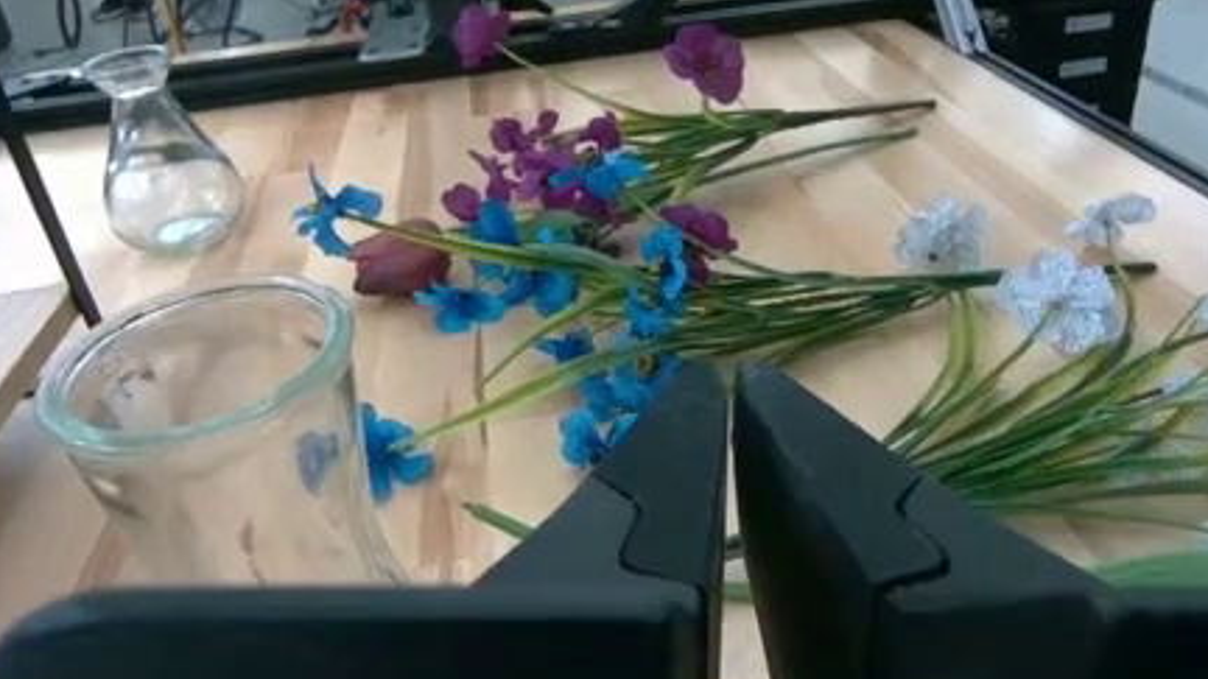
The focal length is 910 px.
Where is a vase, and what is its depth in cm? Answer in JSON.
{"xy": [174, 188], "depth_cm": 49.7}
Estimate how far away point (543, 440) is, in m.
0.35
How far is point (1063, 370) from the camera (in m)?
0.34
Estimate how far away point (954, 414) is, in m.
0.33
